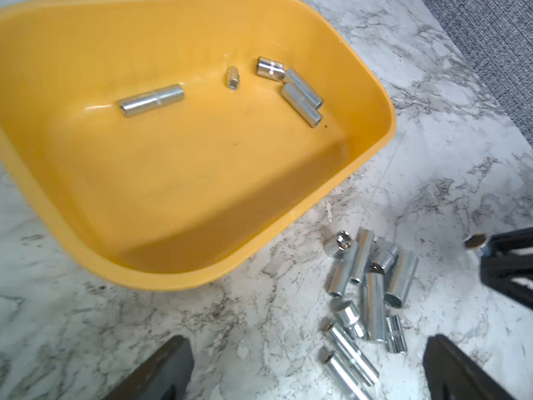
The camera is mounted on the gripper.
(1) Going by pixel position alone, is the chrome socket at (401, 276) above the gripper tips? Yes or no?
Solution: Yes
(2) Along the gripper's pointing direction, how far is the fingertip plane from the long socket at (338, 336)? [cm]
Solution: Roughly 5.6 centimetres
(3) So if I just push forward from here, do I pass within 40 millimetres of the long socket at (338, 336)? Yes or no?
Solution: No
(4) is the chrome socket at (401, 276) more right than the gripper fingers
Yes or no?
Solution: Yes
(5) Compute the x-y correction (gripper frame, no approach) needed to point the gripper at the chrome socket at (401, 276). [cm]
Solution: 8.1 centimetres to the right, 6.6 centimetres down
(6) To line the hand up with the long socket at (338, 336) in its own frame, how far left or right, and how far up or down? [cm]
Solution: 2.4 centimetres to the right, 7.0 centimetres down
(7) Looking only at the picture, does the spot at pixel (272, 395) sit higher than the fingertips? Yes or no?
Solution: No
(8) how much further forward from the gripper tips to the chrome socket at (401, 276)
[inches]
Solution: Roughly 4.2 inches
